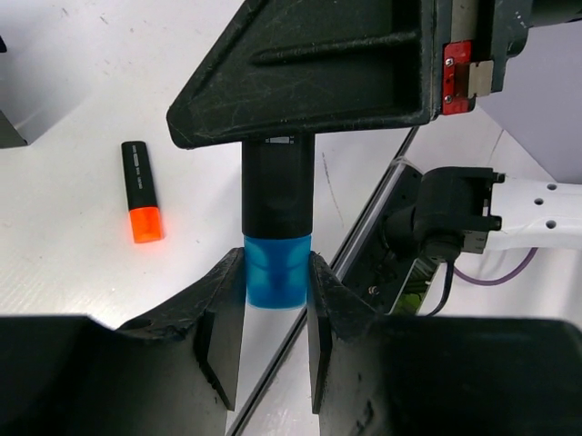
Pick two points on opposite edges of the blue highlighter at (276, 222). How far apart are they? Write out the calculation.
Physical span ~ 2.6 cm
Edges: (243, 222), (312, 222)
Span in pixels = 312 - 243 = 69 px
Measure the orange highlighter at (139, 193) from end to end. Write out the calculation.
Physical span ~ 10.3 cm
Edges: (130, 141), (149, 241)
Span in pixels = sqrt((149 - 130)**2 + (241 - 141)**2) = 102 px
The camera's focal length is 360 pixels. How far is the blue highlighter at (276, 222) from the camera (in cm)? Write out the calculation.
Depth = focal length * physical span / span in pixels = 360 * 2.6 / 69 = 13.6 cm
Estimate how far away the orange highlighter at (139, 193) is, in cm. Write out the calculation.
Depth = focal length * physical span / span in pixels = 360 * 10.3 / 102 = 36.4 cm
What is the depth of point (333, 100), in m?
0.112
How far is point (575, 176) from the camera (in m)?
0.583
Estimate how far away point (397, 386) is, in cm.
3.4
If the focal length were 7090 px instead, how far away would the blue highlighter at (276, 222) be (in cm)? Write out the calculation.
Depth = focal length * physical span / span in pixels = 7090 * 2.6 / 69 = 267.2 cm
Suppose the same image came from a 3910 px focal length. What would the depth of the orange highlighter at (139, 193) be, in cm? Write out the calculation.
Depth = focal length * physical span / span in pixels = 3910 * 10.3 / 102 = 394.8 cm
